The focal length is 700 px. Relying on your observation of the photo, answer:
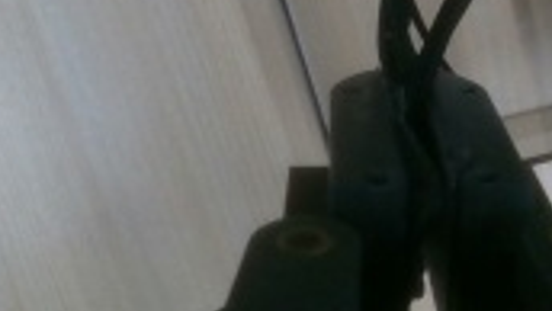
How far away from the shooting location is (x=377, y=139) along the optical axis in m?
0.090

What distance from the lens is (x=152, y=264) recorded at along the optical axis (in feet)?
0.686

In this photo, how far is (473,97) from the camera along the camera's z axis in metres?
0.101

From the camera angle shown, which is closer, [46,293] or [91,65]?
[91,65]

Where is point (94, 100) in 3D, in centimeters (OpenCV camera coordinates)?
(-4.8, -1.5, 19.2)

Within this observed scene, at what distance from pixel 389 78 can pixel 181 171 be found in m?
0.098

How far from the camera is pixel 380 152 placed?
0.285 ft

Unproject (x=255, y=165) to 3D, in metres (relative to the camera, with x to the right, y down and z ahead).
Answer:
(-0.005, 0.002, 0.196)

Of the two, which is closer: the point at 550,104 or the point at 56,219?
the point at 550,104

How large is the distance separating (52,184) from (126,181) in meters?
0.021

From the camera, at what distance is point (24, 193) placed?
0.203 meters

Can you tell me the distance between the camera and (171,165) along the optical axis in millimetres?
197

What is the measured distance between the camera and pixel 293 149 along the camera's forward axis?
193mm

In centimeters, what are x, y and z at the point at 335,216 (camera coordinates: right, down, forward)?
(0.7, 0.7, 8.1)

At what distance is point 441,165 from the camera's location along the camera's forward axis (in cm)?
8.5

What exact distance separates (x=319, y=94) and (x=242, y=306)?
0.127 m

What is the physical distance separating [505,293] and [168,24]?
12.8 cm

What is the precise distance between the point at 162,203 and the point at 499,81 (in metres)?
0.099

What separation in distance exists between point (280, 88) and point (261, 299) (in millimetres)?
125

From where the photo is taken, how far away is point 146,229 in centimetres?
20.5
